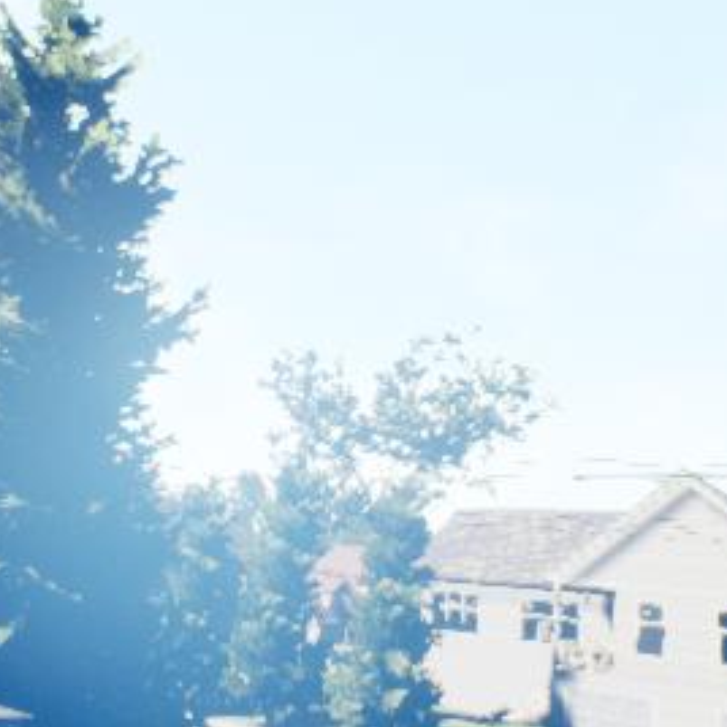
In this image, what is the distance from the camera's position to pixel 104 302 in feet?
46.4

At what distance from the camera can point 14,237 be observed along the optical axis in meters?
14.2

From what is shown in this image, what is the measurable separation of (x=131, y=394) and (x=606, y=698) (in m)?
26.2

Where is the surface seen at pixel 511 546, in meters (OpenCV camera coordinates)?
(7.37, 9.53, 45.24)

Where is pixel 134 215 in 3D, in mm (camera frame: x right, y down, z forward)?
(-4112, -2580, 15114)

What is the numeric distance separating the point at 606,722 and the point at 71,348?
2737 cm

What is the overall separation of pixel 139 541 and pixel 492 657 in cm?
3135

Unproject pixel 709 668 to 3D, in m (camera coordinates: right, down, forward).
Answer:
(12.12, 10.94, 31.82)

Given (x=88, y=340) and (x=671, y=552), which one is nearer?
(x=88, y=340)

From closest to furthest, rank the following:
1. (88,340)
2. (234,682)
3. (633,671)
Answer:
(88,340), (633,671), (234,682)

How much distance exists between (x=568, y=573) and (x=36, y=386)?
2734 centimetres

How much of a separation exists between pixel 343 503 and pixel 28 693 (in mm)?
46870

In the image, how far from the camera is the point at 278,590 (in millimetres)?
37448

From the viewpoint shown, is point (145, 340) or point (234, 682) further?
point (234, 682)

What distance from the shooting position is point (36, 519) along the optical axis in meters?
13.3

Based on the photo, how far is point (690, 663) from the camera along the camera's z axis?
106 feet

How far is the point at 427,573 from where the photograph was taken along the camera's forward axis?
3503cm

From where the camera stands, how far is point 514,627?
41640 mm

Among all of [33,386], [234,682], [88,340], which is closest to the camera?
[33,386]

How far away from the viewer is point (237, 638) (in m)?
36.8

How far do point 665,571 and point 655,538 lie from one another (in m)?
1.27

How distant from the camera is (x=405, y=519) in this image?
114 feet
